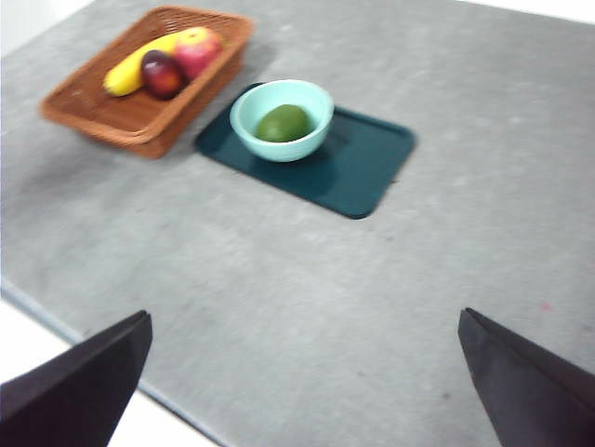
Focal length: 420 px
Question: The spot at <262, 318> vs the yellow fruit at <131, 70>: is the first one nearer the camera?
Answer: Yes.

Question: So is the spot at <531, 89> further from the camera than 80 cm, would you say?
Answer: No.

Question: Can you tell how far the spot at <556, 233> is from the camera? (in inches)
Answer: 17.7

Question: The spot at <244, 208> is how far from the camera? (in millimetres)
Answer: 506

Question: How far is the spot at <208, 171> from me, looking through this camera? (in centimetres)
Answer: 54.7

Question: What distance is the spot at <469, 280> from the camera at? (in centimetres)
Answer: 42.6

